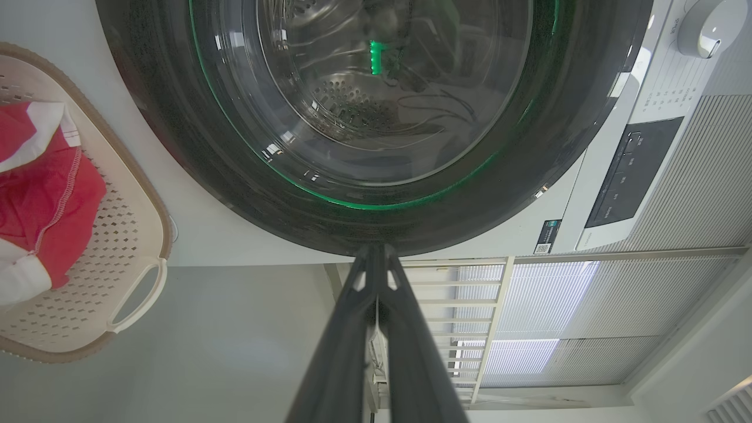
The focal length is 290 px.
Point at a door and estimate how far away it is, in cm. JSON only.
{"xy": [376, 229], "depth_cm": 38.5}
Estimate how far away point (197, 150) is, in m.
0.323
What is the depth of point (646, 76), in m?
0.297
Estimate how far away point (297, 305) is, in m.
1.307
